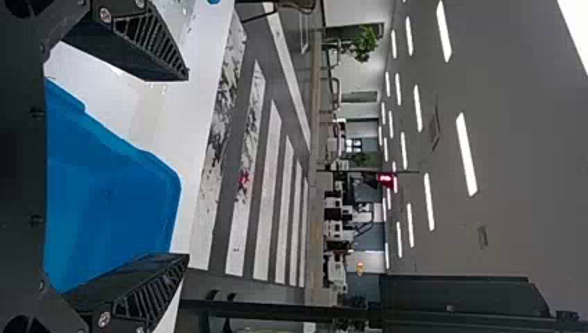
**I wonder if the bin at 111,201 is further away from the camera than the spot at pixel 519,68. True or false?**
false

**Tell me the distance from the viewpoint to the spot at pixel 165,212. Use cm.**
The depth is 37.0 centimetres.

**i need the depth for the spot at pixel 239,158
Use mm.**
2785 millimetres, roughly.

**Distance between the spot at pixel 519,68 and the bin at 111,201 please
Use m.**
3.738 metres or so.

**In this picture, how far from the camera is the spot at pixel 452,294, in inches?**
54.6 inches from the camera.

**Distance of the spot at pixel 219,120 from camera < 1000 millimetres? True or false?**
false

